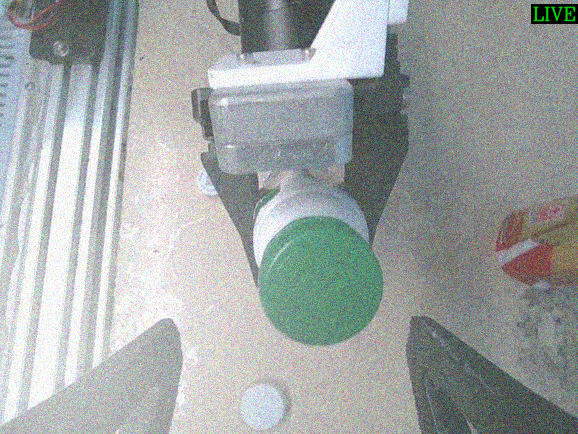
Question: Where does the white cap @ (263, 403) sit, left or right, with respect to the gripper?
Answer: Going by the photo, left.

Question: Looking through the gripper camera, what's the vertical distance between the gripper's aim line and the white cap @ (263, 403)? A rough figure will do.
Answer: Should be 21 cm down.

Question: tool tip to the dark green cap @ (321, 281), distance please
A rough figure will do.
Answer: 2 cm.

